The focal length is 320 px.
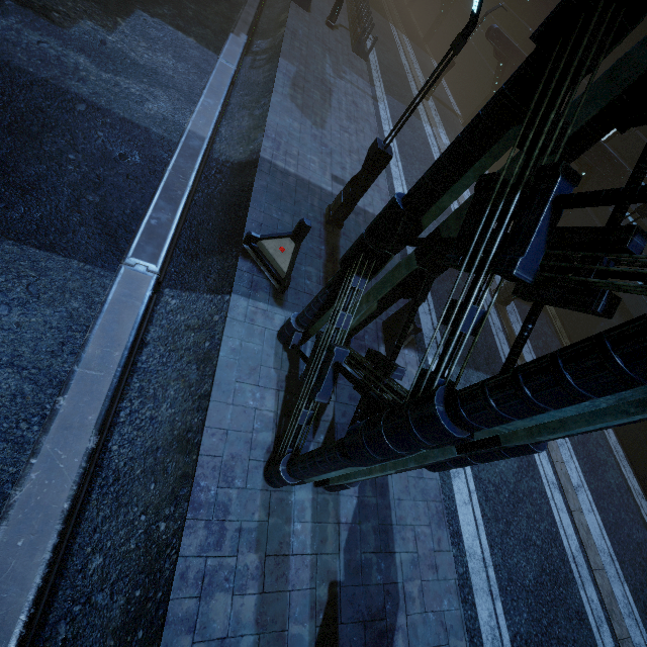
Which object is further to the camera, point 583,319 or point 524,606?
point 583,319

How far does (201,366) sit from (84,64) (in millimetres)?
9792

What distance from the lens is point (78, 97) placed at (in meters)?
8.41

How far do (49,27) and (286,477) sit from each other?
1351 cm

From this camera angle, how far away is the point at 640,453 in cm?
1145

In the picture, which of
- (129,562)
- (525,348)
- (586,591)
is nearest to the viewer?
(129,562)

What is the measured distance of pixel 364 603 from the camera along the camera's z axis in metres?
5.01

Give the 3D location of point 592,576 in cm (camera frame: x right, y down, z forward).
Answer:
(655, 616, 787)

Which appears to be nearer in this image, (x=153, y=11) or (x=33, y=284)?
(x=33, y=284)

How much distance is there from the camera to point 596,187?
14547 millimetres

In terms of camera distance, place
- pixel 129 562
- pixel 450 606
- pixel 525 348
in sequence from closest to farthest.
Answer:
1. pixel 129 562
2. pixel 450 606
3. pixel 525 348

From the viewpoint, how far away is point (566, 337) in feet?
47.1

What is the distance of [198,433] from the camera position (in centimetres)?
514

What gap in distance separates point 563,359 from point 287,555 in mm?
4752

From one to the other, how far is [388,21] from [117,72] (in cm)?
3060

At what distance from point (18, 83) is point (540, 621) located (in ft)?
54.2

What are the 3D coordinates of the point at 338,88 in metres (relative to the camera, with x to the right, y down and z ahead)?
(0.68, -10.92, 15.02)

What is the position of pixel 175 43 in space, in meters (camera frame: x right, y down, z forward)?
(-5.47, -10.32, 11.95)

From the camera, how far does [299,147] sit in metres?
10.7

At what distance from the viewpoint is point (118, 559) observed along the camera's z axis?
445cm

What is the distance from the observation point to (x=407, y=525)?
6020 mm

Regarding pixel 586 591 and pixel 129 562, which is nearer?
pixel 129 562

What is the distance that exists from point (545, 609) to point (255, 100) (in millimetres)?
16712
